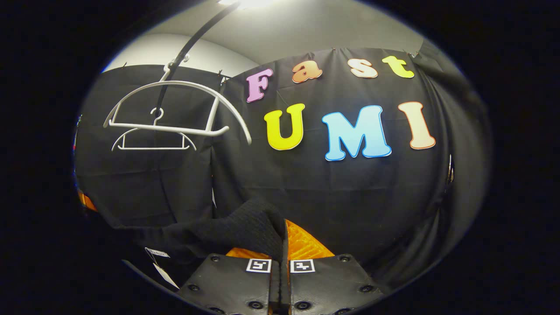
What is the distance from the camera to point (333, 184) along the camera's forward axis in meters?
0.66

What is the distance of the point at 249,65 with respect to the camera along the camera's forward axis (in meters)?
2.03

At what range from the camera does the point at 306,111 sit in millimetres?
764

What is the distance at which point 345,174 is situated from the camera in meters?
0.64

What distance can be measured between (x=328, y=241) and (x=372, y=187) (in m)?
0.40

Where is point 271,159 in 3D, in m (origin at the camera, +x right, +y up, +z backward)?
(-0.062, 0.005, -0.835)

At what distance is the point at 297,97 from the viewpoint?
79.3 centimetres

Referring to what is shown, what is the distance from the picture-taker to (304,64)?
29.96 inches

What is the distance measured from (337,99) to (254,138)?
58.5 cm

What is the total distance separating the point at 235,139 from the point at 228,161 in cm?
19.4

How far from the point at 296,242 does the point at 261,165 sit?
77.8 cm

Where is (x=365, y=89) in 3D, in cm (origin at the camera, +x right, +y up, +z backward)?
(47.8, 45.4, -59.1)

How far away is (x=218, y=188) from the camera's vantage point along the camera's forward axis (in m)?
0.99

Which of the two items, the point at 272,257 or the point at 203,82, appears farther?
the point at 203,82

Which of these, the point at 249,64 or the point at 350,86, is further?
the point at 249,64

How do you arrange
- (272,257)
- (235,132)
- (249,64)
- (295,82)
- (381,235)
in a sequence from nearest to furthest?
1. (272,257)
2. (381,235)
3. (295,82)
4. (235,132)
5. (249,64)

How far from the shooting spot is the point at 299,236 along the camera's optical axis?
0.333 feet

